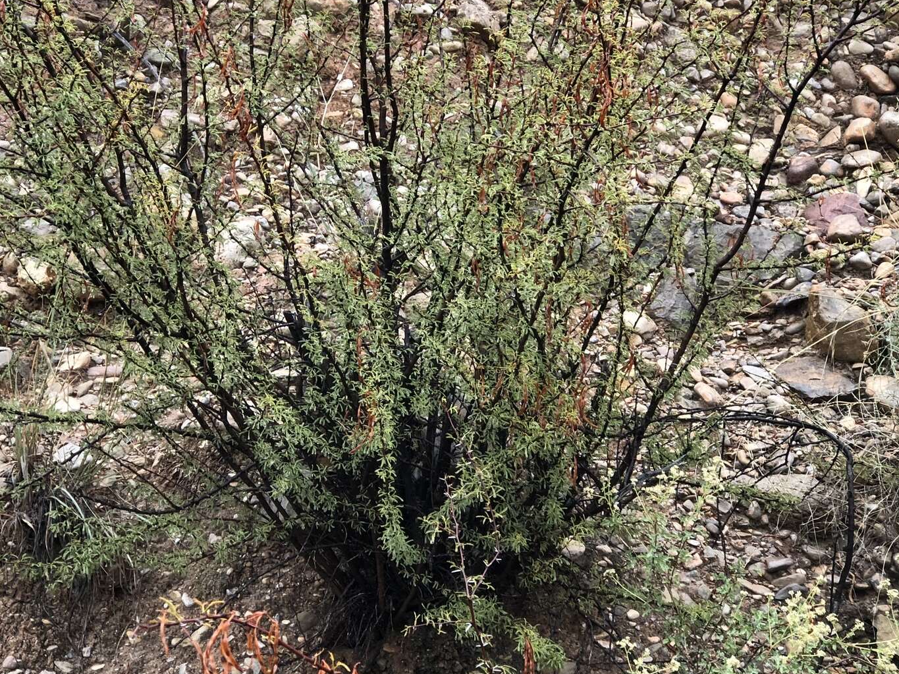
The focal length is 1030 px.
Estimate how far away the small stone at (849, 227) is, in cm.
405.9
